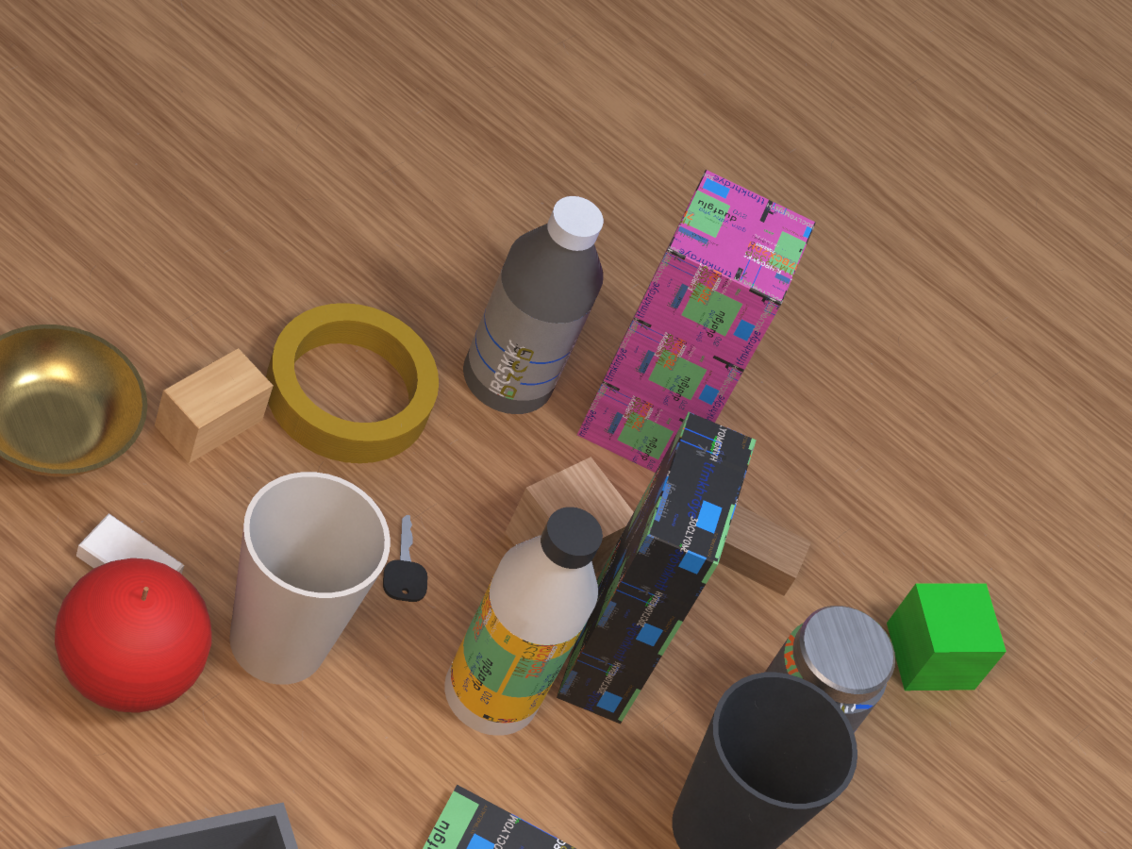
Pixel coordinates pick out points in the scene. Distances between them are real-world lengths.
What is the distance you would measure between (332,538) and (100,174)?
0.34 meters

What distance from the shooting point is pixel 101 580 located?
1326 millimetres

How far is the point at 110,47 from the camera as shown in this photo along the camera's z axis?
1637 mm

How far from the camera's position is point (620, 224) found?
167.1 centimetres

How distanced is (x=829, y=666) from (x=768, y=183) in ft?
1.51

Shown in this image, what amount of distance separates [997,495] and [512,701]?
1.328 feet

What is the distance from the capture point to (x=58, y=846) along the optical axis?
131.0 cm

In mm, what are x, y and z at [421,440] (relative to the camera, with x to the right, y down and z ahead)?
(-88, 9, 1524)

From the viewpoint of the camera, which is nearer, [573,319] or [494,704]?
[494,704]

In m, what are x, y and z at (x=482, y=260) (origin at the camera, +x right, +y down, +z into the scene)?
(-0.054, -0.106, 1.620)

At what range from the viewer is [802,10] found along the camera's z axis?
184.3 centimetres

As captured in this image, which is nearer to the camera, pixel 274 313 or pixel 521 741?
pixel 521 741

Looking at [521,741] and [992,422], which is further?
[992,422]

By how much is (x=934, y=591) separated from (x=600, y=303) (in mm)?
294

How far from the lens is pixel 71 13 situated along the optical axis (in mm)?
1644

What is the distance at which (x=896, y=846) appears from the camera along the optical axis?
4.761ft

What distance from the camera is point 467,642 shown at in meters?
1.39

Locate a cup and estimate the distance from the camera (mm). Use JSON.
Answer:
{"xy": [773, 757], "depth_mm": 1408}
